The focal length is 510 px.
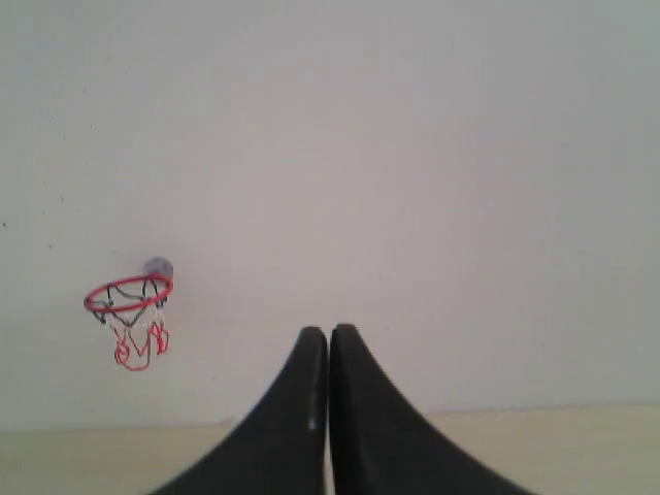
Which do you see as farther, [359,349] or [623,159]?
[623,159]

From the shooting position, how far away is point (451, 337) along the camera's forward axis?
67.1 centimetres

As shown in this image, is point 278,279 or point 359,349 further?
point 278,279

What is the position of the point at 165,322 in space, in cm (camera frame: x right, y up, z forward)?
(-22.6, -13.3, 70.8)

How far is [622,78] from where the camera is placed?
0.588 metres

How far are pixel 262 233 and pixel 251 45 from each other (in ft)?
0.772

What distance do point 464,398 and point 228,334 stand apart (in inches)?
13.02

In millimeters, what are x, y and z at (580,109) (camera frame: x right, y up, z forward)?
(294, 137, 601)

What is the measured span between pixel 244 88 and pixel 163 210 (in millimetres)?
195

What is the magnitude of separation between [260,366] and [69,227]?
32.0 cm

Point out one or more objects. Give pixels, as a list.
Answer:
- hoop (127, 297)

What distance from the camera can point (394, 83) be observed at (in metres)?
0.619

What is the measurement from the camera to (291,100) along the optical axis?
634mm

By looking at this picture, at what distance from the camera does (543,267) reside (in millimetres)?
645

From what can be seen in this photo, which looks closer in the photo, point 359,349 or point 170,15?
point 359,349

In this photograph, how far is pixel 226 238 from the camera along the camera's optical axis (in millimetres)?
681

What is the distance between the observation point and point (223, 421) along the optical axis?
28.59 inches

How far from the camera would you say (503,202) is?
0.636 metres
